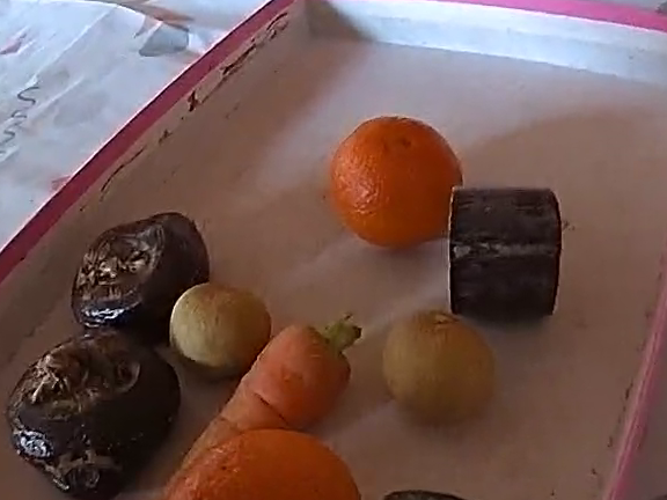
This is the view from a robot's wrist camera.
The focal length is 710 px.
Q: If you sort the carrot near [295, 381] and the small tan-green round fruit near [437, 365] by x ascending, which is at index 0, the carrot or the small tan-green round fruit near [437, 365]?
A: The carrot.
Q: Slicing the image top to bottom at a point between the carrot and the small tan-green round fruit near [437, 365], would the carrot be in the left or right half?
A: Left.
